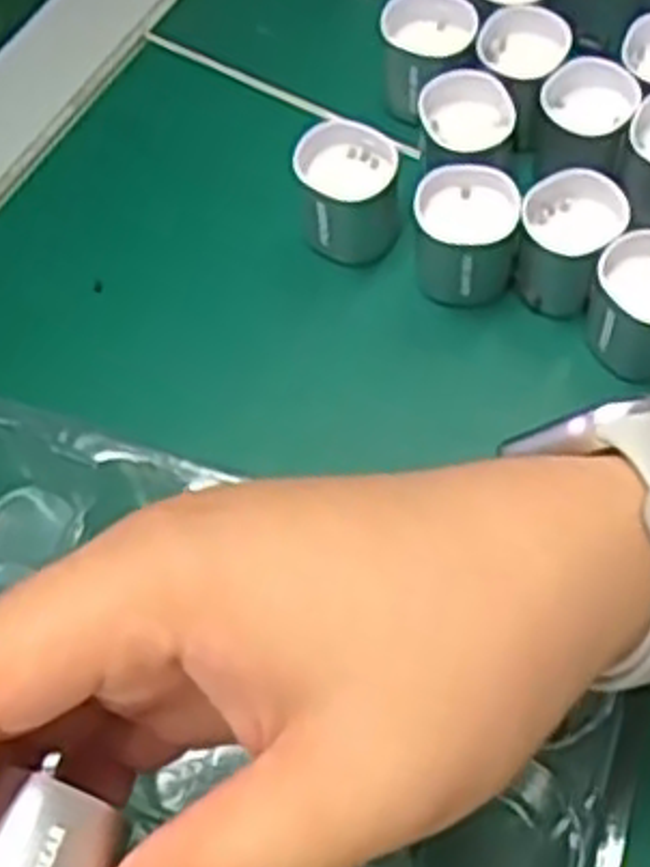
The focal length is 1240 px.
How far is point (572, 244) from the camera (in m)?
0.359
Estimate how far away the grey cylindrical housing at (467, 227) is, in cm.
37.6
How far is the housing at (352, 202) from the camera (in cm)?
38.5
